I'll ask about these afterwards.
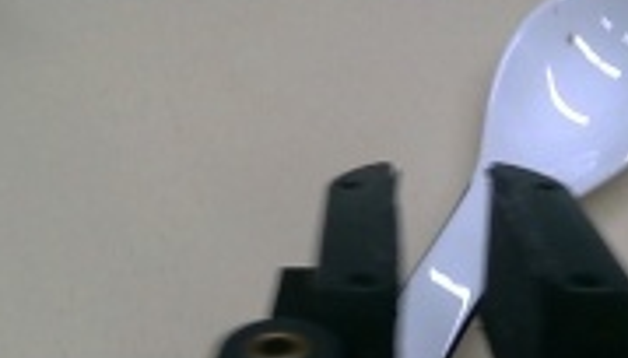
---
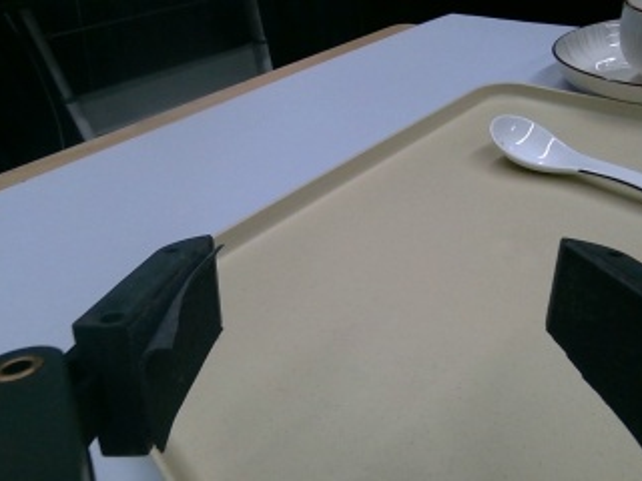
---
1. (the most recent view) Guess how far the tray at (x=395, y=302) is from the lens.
The tray at (x=395, y=302) appears at a camera distance of 217 millimetres.
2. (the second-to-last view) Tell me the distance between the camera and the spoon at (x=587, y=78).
The image puts the spoon at (x=587, y=78) at a depth of 173 millimetres.
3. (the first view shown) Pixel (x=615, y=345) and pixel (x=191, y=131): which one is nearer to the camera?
Checking pixel (x=615, y=345) against pixel (x=191, y=131), the one with less depth is pixel (x=615, y=345).
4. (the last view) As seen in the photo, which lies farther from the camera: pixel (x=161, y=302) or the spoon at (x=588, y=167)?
Between pixel (x=161, y=302) and the spoon at (x=588, y=167), the greater distance from the camera belongs to the spoon at (x=588, y=167).
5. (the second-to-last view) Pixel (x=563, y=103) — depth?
The estimated depth of pixel (x=563, y=103) from the camera is 172 millimetres.
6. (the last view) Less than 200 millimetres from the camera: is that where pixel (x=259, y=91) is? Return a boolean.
false
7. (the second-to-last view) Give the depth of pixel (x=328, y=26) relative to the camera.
Pixel (x=328, y=26) appears at a camera distance of 223 millimetres.
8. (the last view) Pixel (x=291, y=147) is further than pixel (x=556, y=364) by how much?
Along the viewing axis, pixel (x=291, y=147) lies beyond pixel (x=556, y=364) by 193 millimetres.
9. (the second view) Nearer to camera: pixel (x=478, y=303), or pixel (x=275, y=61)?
Of pixel (x=478, y=303) and pixel (x=275, y=61), the one in front from the camera's view is pixel (x=478, y=303).
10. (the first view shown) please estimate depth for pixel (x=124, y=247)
Looking through the camera, pixel (x=124, y=247) is about 178 millimetres away.
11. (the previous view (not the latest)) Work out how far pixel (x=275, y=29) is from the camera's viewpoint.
The depth at pixel (x=275, y=29) is 225 millimetres.
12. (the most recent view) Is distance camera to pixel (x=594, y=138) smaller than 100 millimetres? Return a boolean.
false
